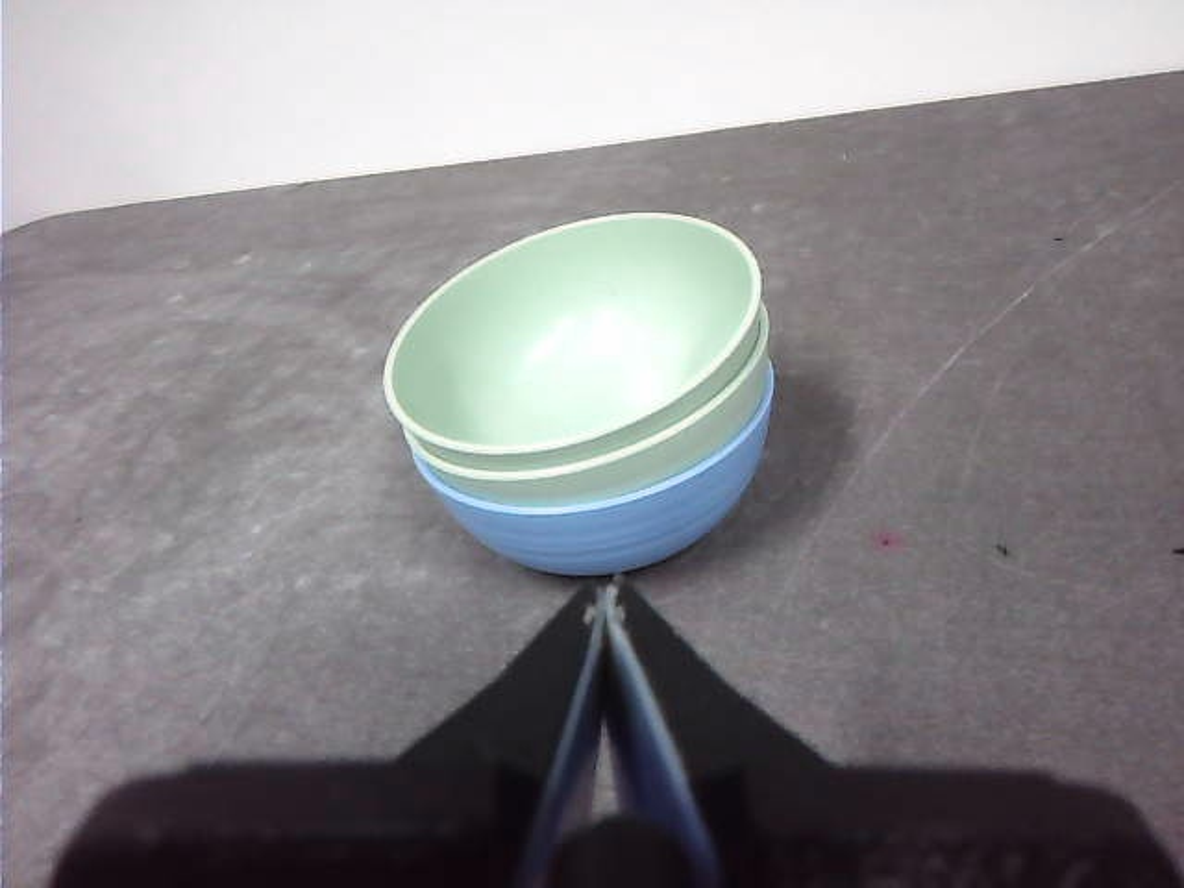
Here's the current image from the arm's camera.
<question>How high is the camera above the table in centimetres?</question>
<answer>About 21.8 cm</answer>
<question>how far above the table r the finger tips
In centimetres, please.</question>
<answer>About 12.0 cm</answer>
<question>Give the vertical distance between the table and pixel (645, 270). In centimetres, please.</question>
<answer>About 7.4 cm</answer>
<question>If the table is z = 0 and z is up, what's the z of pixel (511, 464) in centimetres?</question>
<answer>About 7.4 cm</answer>
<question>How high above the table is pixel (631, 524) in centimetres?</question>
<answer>About 4.3 cm</answer>
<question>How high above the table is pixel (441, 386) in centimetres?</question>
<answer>About 6.1 cm</answer>
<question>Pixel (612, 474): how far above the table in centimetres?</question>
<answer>About 6.5 cm</answer>
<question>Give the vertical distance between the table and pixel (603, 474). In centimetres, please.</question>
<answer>About 6.6 cm</answer>
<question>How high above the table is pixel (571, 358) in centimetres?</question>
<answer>About 3.6 cm</answer>
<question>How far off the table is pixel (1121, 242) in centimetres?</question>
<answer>About 0.0 cm</answer>
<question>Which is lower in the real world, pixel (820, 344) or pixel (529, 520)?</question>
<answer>Pixel (820, 344)</answer>
